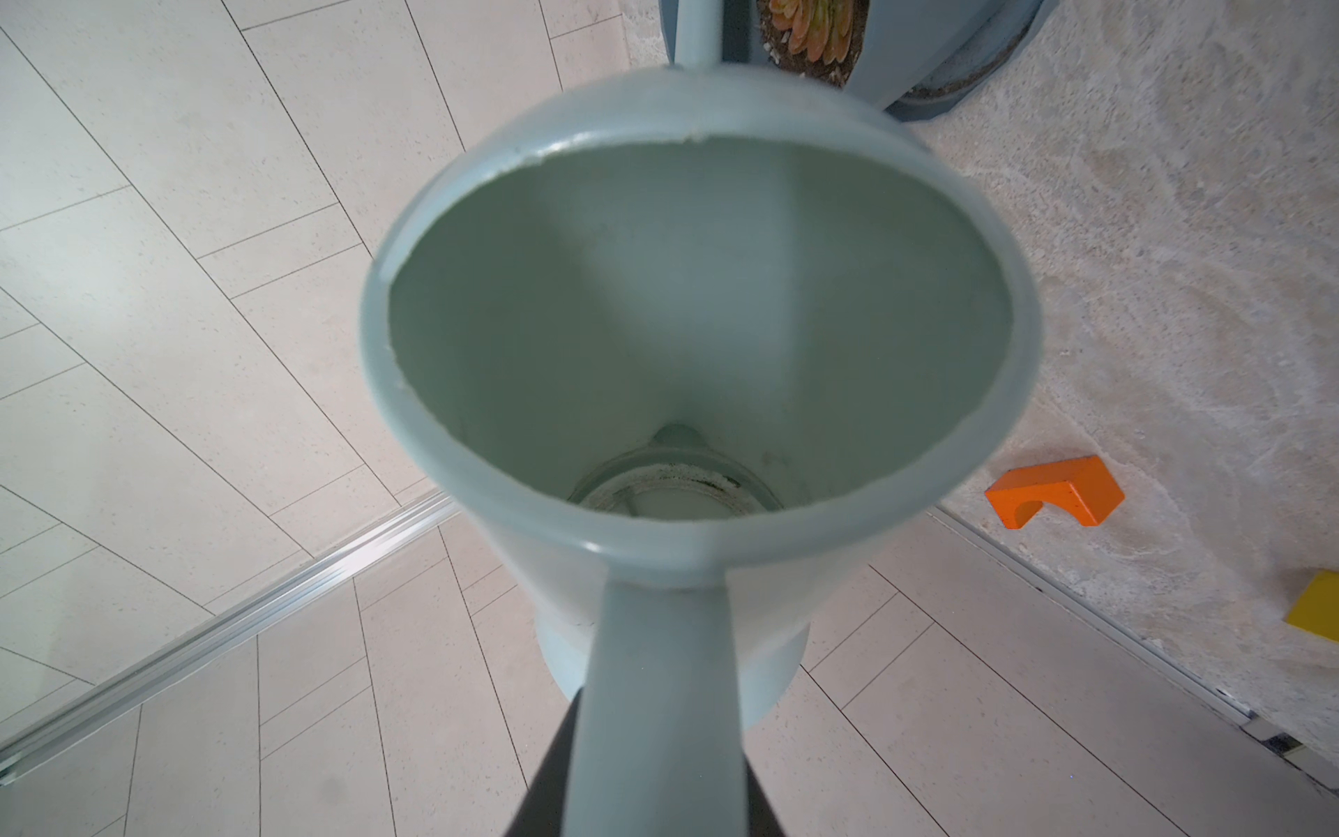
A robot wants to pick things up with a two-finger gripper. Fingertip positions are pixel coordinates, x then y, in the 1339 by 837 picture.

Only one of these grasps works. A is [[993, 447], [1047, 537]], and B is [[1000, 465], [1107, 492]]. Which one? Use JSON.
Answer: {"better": "A", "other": "finger_hits_object"}

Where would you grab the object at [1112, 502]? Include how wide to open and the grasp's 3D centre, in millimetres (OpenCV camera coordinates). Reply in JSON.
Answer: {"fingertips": [[985, 470], [1143, 499]], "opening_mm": 87, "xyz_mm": [267, 27, 307]}

